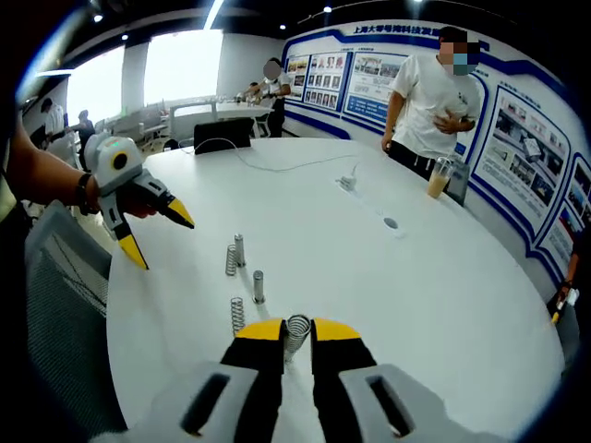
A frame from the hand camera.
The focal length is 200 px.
> The spot at (351, 114) is further than the spot at (179, 241) by how much?
(a) 45 inches
(b) 86 inches
(b)
> From this vantage point, how far off is the spot at (295, 85)?
(a) 135 inches
(b) 71 inches
(a)
> Please tell me the depth of the spot at (233, 191) as seen from the camera.
(a) 26 inches
(b) 39 inches
(c) 18 inches
(d) 57 inches
(c)
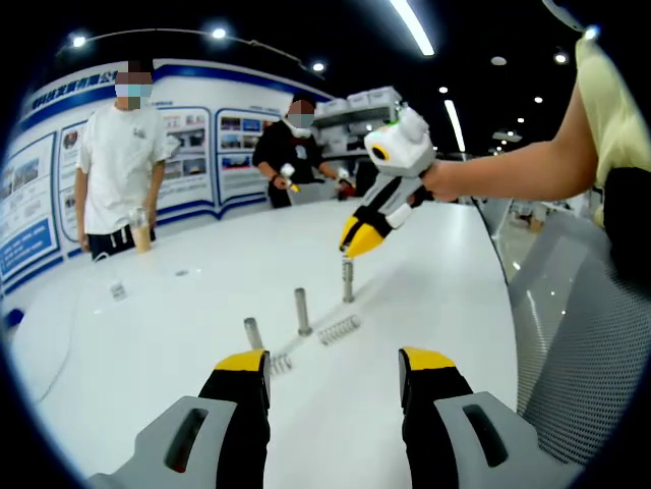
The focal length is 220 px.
> The spot at (332, 315) is further than the spot at (442, 413) by how much?
(a) 15 inches
(b) 3 inches
(c) 9 inches
(d) 5 inches
(c)
> From this vantage point, how far off is the spot at (197, 256)?
(a) 11 inches
(b) 21 inches
(b)
> Please tell me the depth of the spot at (330, 286) as seen from the camera.
(a) 6 inches
(b) 14 inches
(c) 20 inches
(d) 9 inches
(b)
